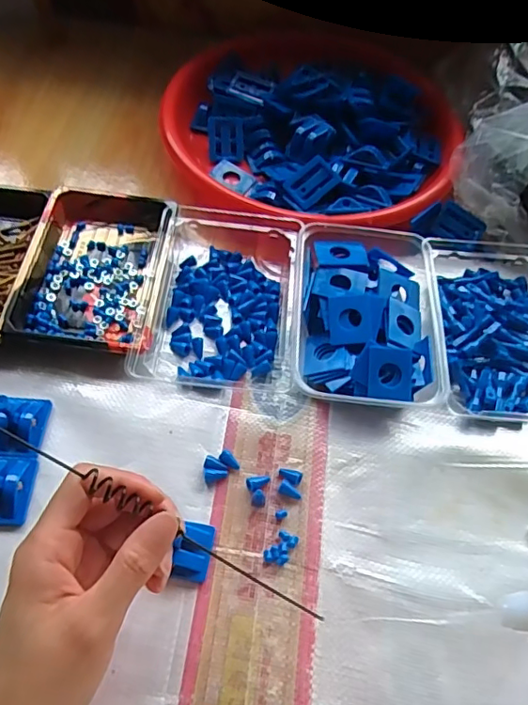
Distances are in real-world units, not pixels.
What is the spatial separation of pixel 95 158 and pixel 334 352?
328 millimetres

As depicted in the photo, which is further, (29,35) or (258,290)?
(29,35)

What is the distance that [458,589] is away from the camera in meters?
0.34

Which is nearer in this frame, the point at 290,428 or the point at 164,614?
the point at 164,614

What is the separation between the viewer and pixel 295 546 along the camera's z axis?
352 mm

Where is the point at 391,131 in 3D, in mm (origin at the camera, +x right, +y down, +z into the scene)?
(126, -220, 539)

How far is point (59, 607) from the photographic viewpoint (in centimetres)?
24.8

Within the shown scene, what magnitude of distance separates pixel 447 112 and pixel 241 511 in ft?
1.51

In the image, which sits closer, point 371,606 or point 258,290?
point 371,606

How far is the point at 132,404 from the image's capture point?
15.83 inches

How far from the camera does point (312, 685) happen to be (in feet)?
1.02

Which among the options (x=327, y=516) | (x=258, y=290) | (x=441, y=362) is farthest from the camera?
(x=258, y=290)

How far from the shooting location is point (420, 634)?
0.33 metres

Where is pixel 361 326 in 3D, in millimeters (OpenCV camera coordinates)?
(75, -20, 417)

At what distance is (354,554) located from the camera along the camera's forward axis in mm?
354

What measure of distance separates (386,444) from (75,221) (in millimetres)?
333

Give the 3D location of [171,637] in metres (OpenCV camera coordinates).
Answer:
(-0.055, 0.169, 0.322)

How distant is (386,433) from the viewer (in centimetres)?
40.6

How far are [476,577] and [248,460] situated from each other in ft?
0.55

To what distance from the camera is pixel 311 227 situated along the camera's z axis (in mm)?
464

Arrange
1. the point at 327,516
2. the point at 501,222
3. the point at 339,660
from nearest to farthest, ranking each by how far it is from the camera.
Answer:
the point at 339,660, the point at 327,516, the point at 501,222

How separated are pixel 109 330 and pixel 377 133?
32.9 centimetres
